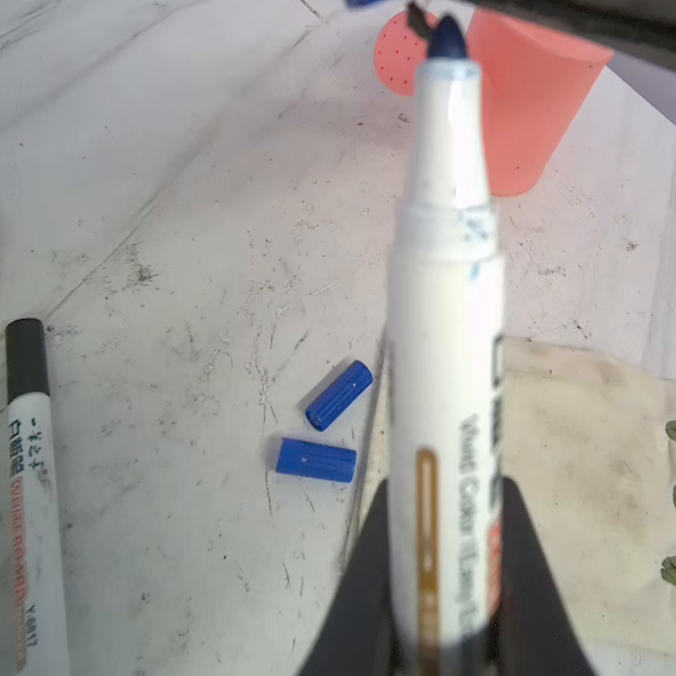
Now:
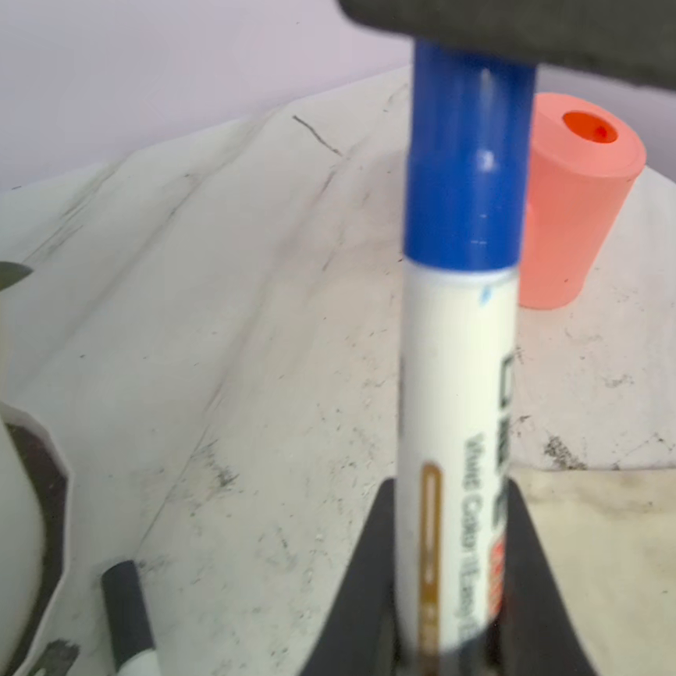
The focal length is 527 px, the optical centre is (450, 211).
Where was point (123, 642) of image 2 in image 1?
[17, 380]
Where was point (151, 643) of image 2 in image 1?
[46, 390]
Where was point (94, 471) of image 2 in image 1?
[16, 243]
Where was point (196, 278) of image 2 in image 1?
[148, 98]
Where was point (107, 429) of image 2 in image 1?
[35, 211]
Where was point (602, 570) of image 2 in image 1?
hidden
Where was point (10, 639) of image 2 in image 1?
out of view
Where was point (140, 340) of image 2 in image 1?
[81, 141]
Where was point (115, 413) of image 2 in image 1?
[46, 199]
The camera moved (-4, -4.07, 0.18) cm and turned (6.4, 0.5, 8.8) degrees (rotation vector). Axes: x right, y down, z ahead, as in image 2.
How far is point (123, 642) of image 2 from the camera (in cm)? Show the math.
Same point in image 1: (17, 380)
Lens distortion: small, but non-square pixels can throw off triangulation
Estimated depth ≈ 20.4 cm
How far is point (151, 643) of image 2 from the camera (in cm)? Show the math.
Same point in image 1: (46, 390)
Lens distortion: small, but non-square pixels can throw off triangulation
Estimated depth ≈ 20.9 cm
